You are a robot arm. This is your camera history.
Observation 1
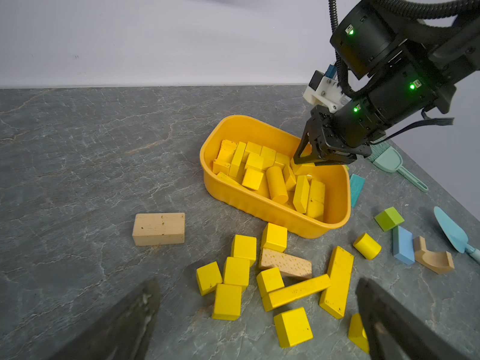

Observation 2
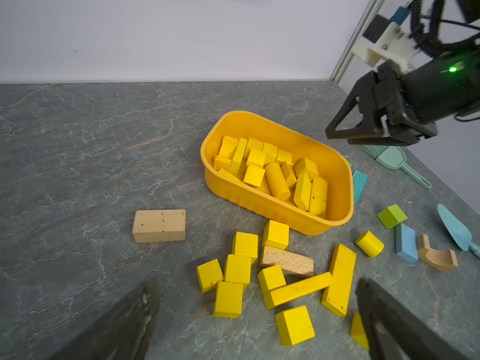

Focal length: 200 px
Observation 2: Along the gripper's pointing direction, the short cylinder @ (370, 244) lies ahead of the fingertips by 17.6 centimeters.
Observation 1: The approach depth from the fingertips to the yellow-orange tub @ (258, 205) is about 18.3 centimeters.
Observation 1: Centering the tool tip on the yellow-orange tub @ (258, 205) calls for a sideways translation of 0.9 centimeters right.
